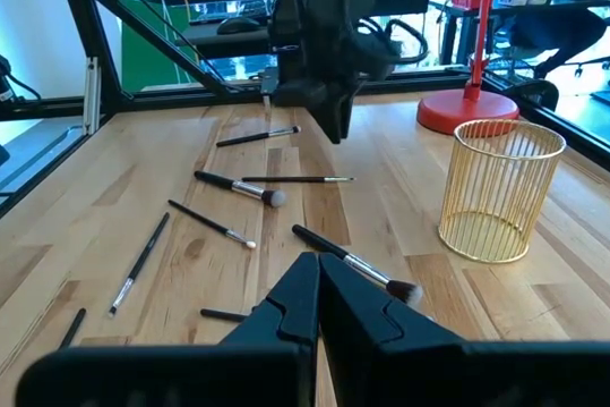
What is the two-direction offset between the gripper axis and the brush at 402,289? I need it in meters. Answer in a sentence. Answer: Adjust 0.078 m to the right and 0.106 m down.
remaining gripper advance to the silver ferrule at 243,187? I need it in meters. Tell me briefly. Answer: 0.322 m ahead.
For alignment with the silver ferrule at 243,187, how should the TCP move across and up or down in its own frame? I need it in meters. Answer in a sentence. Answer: The sideways and vertical offset from the gripper's axis to the silver ferrule at 243,187 is 0.064 m to the left and 0.081 m down.
